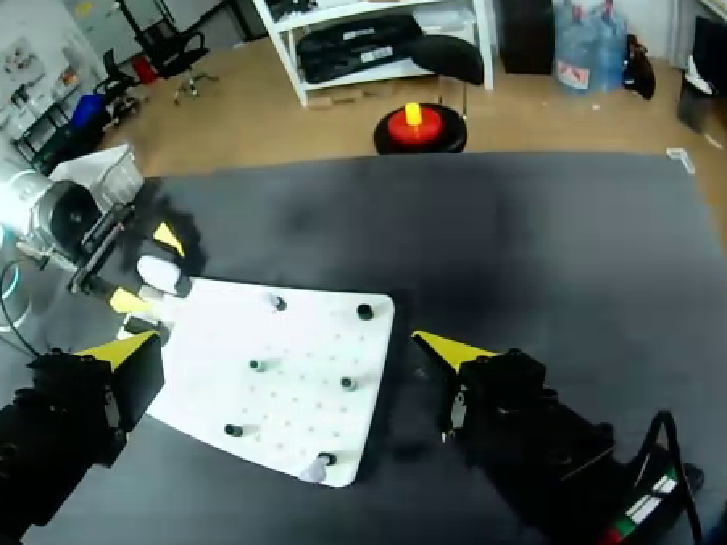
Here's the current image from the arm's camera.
- the point at 71,10/the point at 371,445 farther from lens: the point at 71,10
- closer one (the point at 468,397, the point at 197,4): the point at 468,397
- depth to the point at 289,382: 0.3 m
- the point at 62,34 depth: 2.1 m
- the point at 71,10 to the point at 289,382 straight line: 5.2 m
- depth reading for the point at 257,76: 2.4 m
